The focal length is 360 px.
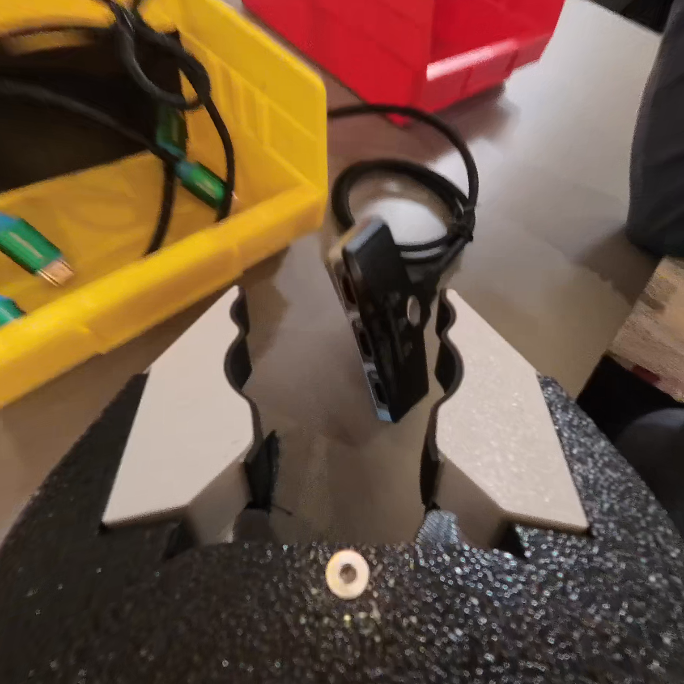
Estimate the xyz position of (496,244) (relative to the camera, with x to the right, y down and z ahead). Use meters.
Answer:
(0.121, -0.078, 0.279)

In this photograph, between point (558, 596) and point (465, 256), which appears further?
point (465, 256)

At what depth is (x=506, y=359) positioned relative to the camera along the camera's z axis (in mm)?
96

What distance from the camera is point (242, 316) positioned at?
0.395 ft

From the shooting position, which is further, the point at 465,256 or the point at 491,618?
the point at 465,256

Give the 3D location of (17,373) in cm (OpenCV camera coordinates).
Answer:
(-13.2, 1.2, 14.8)

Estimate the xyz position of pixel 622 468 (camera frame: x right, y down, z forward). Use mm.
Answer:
(53, 24, 69)

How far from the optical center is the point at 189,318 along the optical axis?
0.214m

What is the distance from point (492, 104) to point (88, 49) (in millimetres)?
367

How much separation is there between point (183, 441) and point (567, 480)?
0.074 metres

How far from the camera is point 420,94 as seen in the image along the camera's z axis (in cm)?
29.2

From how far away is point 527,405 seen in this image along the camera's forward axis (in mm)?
82

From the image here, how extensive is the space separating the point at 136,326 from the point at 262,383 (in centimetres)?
6.9

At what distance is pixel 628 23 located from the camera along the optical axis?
54.7 cm

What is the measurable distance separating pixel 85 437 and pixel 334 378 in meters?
0.143

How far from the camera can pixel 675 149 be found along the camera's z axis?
242mm

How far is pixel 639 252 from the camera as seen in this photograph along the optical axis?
0.297 m

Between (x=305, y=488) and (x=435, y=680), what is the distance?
0.145m

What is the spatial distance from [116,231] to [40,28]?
0.337ft

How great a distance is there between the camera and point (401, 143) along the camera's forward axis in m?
0.321
